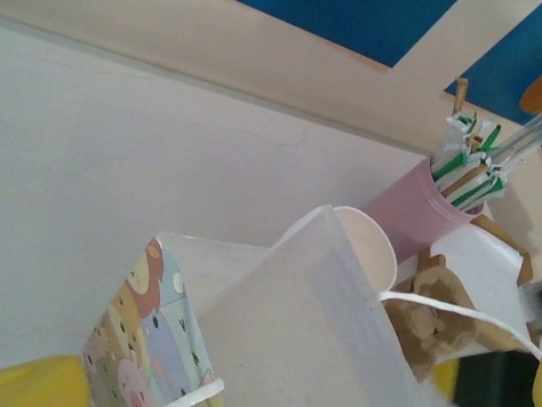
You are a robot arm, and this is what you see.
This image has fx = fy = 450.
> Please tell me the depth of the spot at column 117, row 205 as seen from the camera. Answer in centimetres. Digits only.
50.0
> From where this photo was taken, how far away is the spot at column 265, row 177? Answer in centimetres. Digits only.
63.3
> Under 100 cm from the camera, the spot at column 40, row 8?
Yep
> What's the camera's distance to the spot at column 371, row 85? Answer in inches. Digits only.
29.2
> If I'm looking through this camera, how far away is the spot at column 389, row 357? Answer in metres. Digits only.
0.237
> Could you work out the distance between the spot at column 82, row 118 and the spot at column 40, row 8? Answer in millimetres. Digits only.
156
